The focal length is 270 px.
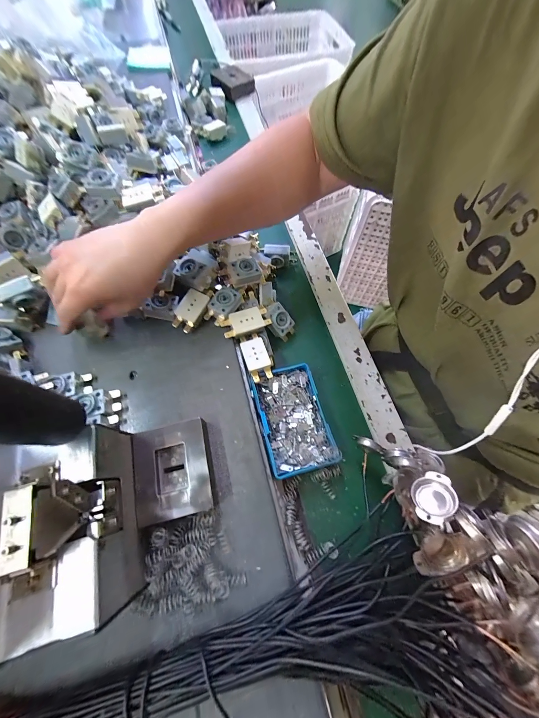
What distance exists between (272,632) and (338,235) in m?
1.34

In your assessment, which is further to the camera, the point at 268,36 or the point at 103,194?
the point at 268,36

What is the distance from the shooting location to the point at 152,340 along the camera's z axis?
1.058ft

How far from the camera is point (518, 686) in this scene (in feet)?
0.54

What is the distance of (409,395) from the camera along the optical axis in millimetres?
329

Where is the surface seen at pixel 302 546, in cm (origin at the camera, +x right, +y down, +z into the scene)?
(3.1, 17.9, 25.7)

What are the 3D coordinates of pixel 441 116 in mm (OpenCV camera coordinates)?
(130, -184, 204)

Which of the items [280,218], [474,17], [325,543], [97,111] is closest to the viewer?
[474,17]

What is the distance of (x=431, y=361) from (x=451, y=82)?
0.22m

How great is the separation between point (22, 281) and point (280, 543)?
38.2 cm

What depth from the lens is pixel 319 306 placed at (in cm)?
38.3

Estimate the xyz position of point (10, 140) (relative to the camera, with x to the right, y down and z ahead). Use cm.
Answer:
(-33.1, -28.0, 34.4)

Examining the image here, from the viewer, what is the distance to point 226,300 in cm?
32.4

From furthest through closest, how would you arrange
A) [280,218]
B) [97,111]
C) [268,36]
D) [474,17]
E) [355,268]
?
[268,36], [355,268], [97,111], [280,218], [474,17]

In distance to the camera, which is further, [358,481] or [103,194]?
[103,194]

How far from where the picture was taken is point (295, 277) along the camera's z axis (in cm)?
40.2

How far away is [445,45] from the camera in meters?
0.18

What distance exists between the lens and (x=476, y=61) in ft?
0.57

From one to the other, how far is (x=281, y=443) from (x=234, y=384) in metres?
0.08

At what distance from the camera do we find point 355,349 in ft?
1.16

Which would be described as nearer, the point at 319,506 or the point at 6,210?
the point at 319,506

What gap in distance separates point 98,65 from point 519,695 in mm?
965

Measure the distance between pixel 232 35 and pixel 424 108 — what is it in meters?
1.55
